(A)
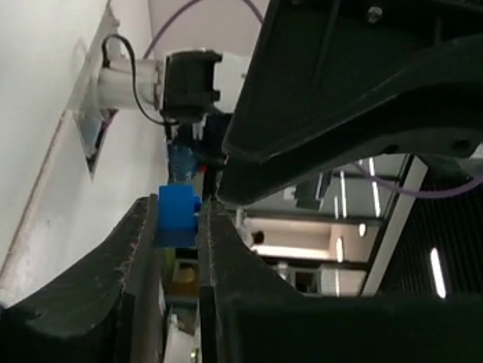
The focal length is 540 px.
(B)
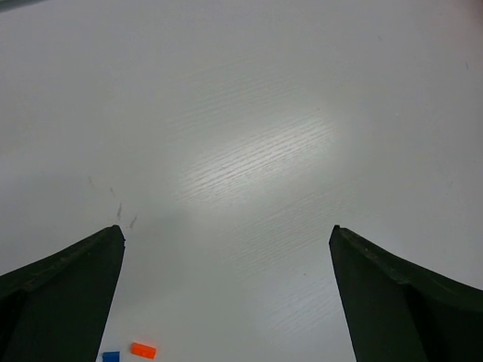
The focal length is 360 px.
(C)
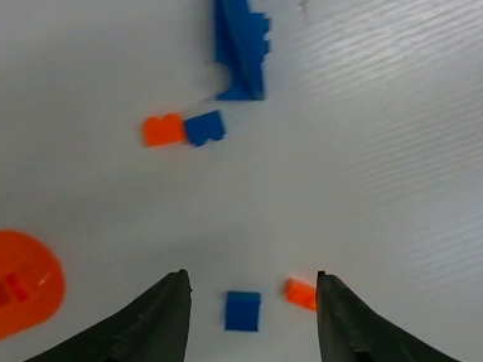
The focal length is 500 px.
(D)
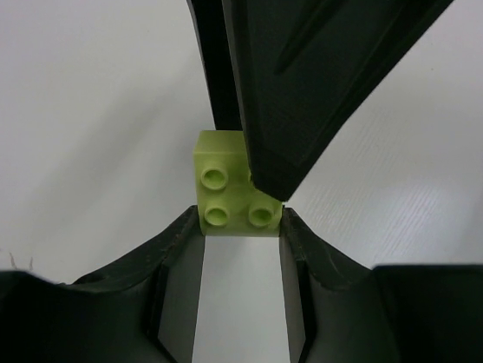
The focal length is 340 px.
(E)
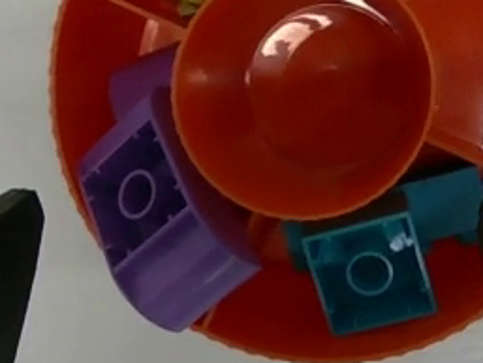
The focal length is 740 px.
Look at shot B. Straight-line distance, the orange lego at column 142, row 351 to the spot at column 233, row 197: 180mm.
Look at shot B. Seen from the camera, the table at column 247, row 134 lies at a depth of 395mm.
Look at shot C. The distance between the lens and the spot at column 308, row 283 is 222mm.
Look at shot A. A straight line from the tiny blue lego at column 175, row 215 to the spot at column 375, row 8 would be 120mm long.
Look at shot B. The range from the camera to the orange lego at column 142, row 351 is 355mm.
